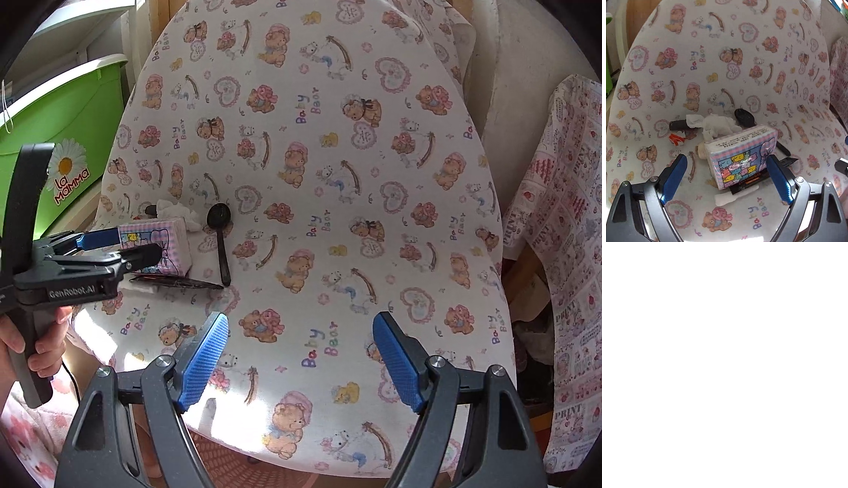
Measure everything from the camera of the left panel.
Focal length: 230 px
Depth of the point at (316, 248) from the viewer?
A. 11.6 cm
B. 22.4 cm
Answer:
B
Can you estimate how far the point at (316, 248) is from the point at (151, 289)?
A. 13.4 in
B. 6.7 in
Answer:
B
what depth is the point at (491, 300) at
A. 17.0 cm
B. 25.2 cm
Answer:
A
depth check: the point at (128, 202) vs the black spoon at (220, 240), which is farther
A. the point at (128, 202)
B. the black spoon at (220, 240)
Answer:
A
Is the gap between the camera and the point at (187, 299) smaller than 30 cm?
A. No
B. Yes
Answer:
B
